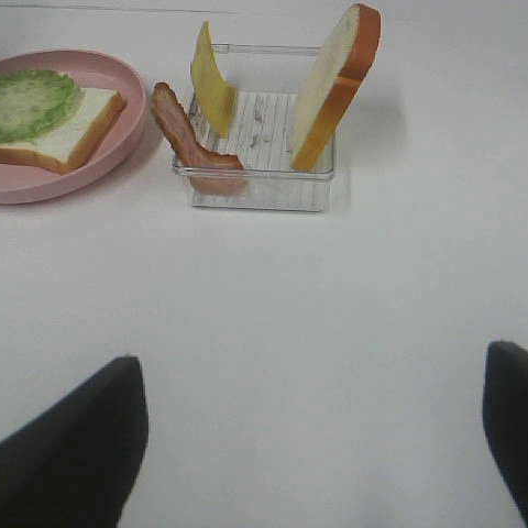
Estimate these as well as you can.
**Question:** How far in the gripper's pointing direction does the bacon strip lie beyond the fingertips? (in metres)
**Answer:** ~0.345 m

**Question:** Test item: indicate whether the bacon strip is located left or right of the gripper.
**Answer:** left

